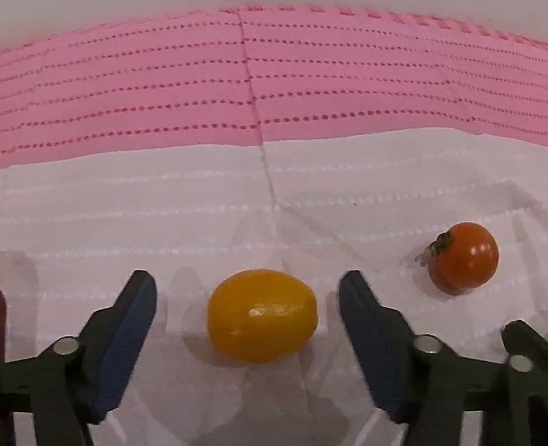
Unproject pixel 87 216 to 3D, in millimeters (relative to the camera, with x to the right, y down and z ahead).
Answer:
(-93, -2, 155)

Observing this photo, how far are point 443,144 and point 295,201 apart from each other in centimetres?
9.8

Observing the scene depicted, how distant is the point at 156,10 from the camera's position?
0.754ft

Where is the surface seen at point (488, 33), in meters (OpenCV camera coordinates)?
(0.224, -0.184, 0.263)

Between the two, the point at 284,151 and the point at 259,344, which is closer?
the point at 259,344

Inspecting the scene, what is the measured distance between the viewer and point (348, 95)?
0.656 feet

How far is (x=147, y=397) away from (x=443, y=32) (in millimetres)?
343

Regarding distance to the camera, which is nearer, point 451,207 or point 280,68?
point 451,207

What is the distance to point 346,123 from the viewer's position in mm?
189

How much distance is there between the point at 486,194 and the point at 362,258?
0.09m

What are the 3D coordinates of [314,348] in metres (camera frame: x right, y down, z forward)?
(0.017, 0.052, 0.137)

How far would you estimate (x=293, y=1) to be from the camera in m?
0.24

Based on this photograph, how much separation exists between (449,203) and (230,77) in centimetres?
15.2

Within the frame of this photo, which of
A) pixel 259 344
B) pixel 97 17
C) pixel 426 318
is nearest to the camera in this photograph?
pixel 259 344

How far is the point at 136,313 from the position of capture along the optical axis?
95mm

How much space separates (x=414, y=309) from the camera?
14.6cm

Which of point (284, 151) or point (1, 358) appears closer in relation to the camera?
point (1, 358)

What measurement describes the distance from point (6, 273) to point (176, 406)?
10.8cm

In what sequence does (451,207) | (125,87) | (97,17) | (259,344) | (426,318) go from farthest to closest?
1. (97,17)
2. (125,87)
3. (451,207)
4. (426,318)
5. (259,344)

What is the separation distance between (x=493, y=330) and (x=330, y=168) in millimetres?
121

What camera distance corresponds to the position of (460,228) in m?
0.14

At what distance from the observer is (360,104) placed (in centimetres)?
19.6

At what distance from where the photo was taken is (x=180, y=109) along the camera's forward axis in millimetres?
189
